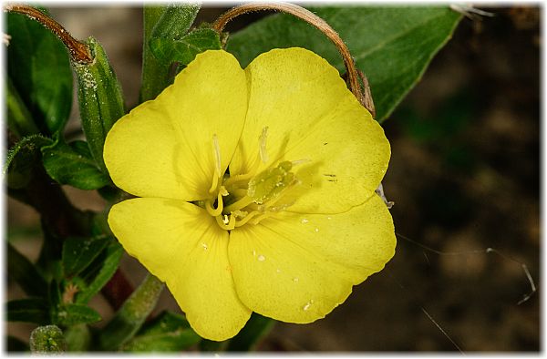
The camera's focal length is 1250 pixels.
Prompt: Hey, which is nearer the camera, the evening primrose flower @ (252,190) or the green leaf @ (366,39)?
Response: The evening primrose flower is in front.

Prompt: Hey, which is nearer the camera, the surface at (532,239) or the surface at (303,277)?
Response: The surface at (303,277) is in front.

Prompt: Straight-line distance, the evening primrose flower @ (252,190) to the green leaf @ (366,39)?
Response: approx 2.0 in

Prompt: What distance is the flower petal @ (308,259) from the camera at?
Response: Depth: 7.2 in.

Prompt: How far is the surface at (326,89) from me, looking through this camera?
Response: I'd say 7.1 in.

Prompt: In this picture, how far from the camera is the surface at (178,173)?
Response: Roughly 7.1 in.

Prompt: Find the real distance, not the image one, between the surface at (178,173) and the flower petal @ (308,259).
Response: Somewhere around 0.9 in.

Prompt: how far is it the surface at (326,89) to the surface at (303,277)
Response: That's roughly 1.1 in.

